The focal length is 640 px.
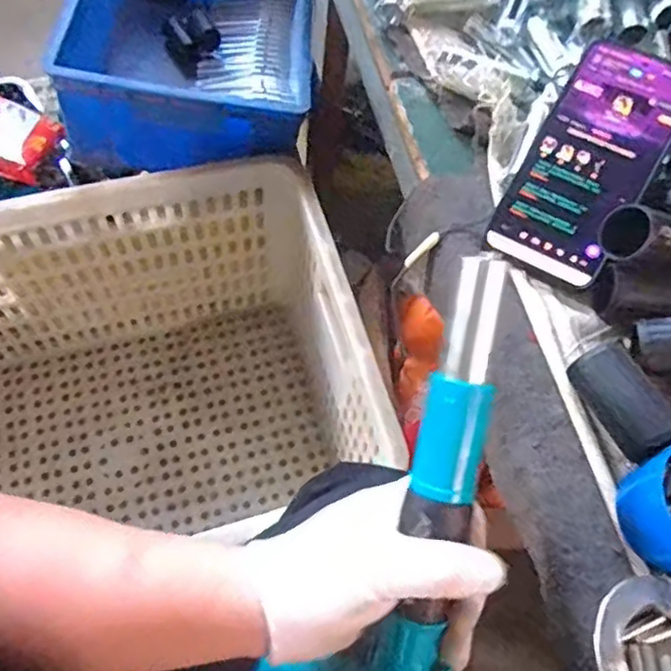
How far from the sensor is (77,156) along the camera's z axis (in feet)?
2.701

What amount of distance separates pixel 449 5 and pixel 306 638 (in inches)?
19.14

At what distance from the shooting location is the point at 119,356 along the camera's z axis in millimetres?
1050

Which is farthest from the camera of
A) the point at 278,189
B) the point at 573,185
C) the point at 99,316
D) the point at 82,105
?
the point at 99,316

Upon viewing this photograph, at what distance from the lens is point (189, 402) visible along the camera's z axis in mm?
1021

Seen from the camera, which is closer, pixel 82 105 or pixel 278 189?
pixel 82 105

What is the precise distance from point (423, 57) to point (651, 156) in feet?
0.660

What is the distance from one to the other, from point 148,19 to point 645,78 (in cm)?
78.3

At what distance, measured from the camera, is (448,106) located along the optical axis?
503mm

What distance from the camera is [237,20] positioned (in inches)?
39.53

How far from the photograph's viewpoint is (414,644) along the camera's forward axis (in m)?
0.318

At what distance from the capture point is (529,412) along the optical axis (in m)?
0.388

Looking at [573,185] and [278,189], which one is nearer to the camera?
[573,185]

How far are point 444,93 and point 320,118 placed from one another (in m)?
0.413

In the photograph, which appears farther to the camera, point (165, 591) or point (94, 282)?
point (94, 282)

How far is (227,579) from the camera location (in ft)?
1.008

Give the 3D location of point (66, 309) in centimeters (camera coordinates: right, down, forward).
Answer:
(-41.0, -4.0, 95.3)

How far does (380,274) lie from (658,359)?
0.443 m

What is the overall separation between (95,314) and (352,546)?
79.4 cm

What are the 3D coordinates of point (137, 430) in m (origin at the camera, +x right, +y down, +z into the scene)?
(-0.312, 0.150, 0.990)

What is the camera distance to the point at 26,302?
911 mm

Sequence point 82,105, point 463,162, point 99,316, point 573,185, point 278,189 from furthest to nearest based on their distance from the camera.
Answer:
1. point 99,316
2. point 278,189
3. point 82,105
4. point 463,162
5. point 573,185

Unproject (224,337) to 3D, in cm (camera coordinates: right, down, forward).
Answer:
(-18.9, 0.4, 107.6)
